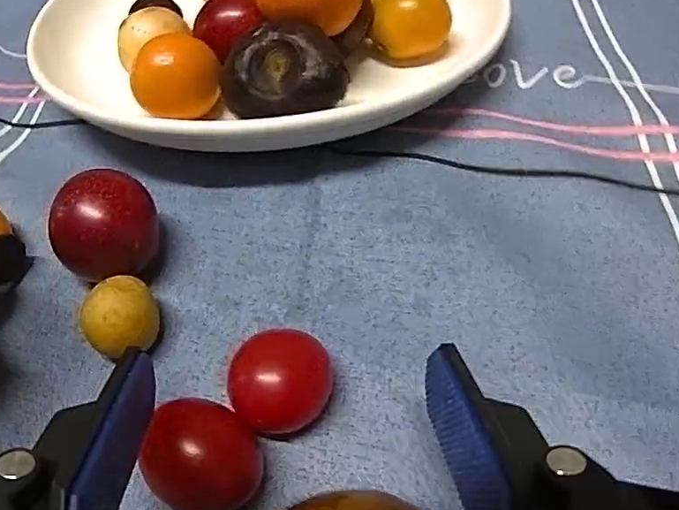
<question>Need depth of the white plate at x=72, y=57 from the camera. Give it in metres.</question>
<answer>Its depth is about 0.269 metres.</answer>
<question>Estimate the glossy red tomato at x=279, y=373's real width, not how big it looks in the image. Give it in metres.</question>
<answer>roughly 0.028 metres</answer>
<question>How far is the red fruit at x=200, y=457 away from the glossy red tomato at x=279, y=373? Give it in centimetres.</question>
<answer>Close to 3.0 centimetres.</answer>
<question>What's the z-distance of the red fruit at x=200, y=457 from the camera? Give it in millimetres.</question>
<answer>About 118 millimetres from the camera.</answer>
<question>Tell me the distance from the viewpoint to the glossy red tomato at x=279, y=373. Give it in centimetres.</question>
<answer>13.6 centimetres from the camera.</answer>
